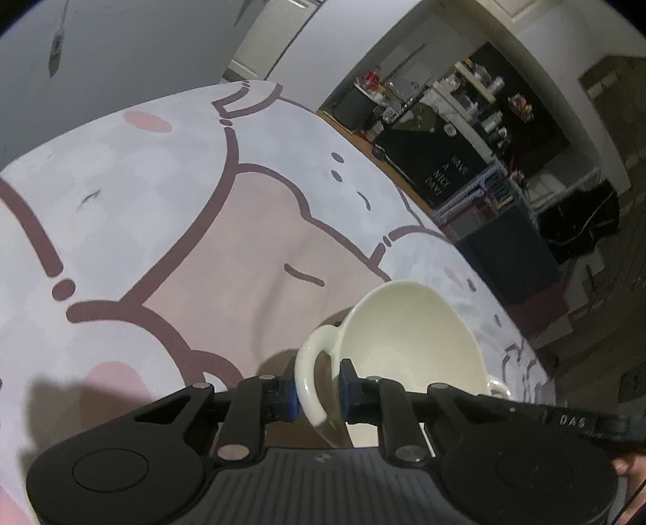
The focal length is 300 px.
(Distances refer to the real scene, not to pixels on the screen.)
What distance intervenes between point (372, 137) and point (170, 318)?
2066 mm

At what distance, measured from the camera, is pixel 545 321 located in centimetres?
187.4

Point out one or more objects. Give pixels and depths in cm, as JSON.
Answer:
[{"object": "patterned tablecloth", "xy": [162, 226], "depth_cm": 18.0}, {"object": "cream two-handled bowl", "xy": [408, 343], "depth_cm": 23.0}]

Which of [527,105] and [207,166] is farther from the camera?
[527,105]

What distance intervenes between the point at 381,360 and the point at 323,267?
0.092 m

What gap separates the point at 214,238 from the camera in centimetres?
20.2

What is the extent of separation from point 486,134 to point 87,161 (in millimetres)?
2053

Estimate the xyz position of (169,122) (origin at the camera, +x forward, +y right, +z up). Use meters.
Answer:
(0.222, -0.142, 0.161)

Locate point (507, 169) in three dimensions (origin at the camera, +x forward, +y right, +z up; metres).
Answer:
(1.570, 1.207, 0.815)

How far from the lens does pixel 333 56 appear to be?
1.425 metres

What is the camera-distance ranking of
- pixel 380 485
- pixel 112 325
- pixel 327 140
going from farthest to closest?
pixel 327 140 > pixel 112 325 > pixel 380 485

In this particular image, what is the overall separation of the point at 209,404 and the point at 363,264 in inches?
8.99

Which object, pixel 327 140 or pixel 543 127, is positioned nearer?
pixel 327 140

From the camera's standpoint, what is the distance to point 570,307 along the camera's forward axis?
6.110 feet

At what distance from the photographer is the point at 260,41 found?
1.477 metres

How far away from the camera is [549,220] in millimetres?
1539

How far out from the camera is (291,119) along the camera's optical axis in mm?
353

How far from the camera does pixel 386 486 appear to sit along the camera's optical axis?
0.052 metres
